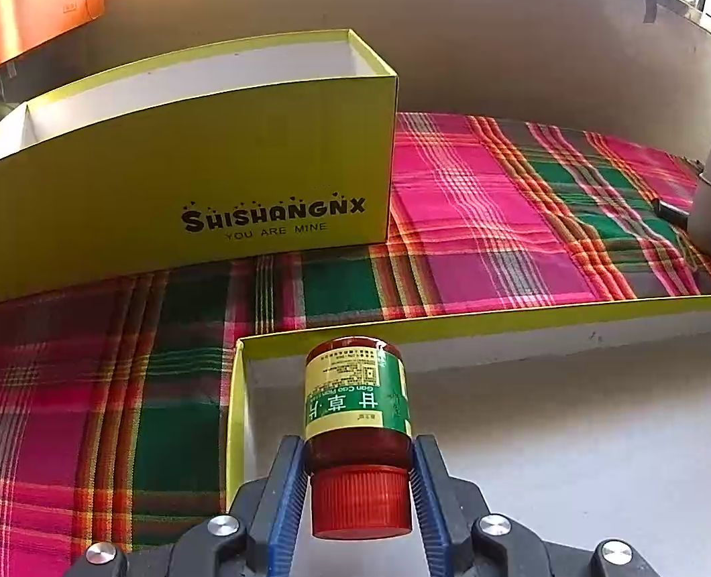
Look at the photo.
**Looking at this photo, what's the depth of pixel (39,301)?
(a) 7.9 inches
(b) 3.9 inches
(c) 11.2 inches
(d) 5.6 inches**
(a) 7.9 inches

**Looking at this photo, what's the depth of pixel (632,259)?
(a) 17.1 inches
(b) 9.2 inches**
(b) 9.2 inches

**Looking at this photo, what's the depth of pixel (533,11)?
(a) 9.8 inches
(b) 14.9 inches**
(b) 14.9 inches

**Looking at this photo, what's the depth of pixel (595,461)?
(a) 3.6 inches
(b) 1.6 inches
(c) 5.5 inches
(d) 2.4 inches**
(c) 5.5 inches

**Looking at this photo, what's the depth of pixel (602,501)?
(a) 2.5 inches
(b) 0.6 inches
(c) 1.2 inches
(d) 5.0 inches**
(d) 5.0 inches

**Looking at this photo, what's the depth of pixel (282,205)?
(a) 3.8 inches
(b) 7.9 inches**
(b) 7.9 inches

